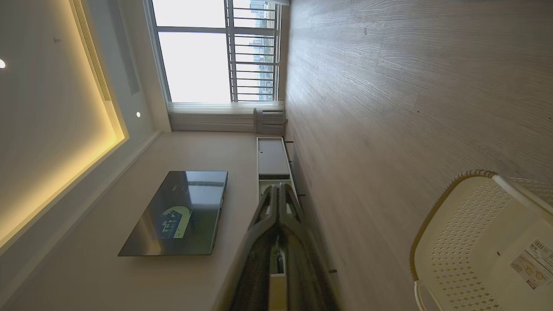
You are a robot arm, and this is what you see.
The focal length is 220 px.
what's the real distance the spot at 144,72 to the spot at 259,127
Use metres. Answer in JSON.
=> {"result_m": 2.088}
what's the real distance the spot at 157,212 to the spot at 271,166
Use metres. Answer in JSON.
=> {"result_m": 1.188}
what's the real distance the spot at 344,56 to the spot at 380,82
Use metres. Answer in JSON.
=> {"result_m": 0.448}
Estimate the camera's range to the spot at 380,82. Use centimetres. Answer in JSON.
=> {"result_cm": 86.5}
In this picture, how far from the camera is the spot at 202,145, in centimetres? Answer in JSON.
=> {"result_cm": 347.0}
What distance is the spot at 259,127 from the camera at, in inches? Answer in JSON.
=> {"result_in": 146.9}
